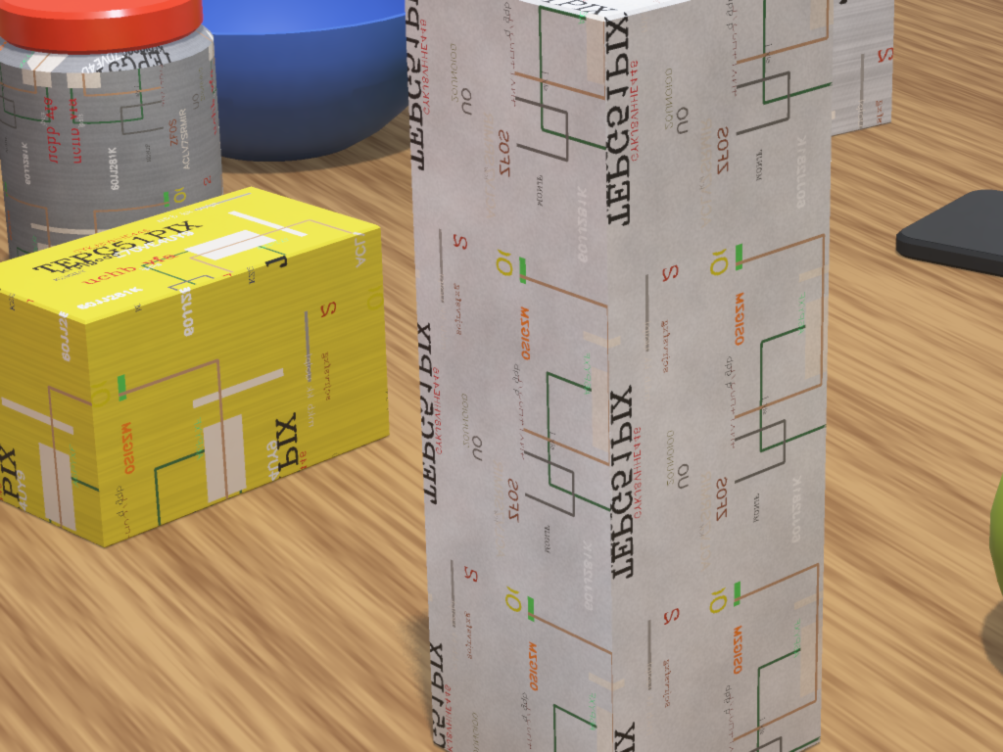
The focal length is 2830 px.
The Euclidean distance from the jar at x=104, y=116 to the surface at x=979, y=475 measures 0.325 m.
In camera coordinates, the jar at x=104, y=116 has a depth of 0.975 m.
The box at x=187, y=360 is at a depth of 0.844 m.
